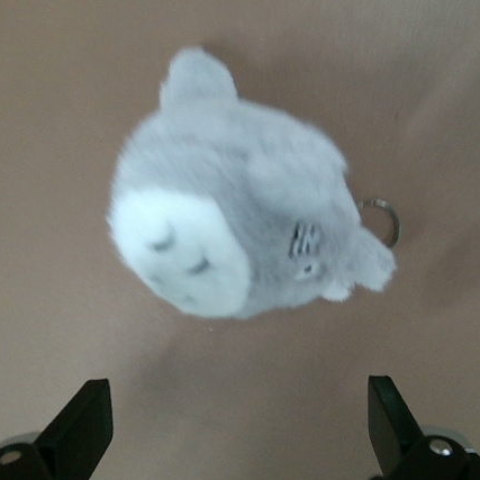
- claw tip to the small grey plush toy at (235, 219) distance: 6.9cm
